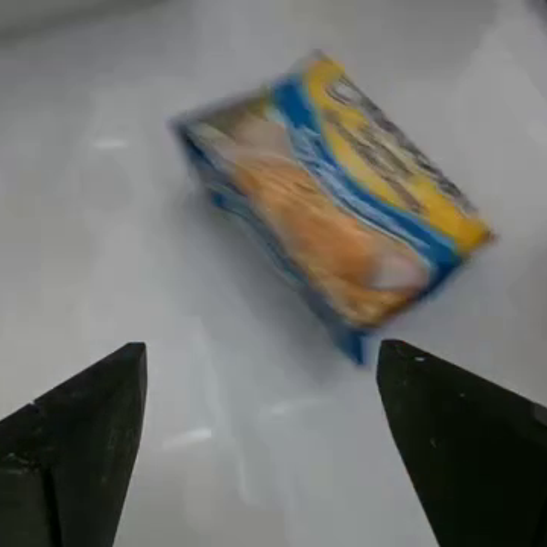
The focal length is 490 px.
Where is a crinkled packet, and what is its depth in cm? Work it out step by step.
Location: (365, 222)
Endpoints: (248, 95), (424, 295)
Size in the image = sqrt((424 - 248)^2 + (295 - 95)^2) = 266 px
Real size ≈ 12.2 cm
Distance from the camera = focal length * real size / size in the image = 490 * 12.2 / 266 = 22.5 cm
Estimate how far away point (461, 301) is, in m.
0.240
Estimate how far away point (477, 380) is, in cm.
8.2
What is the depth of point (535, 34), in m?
0.338
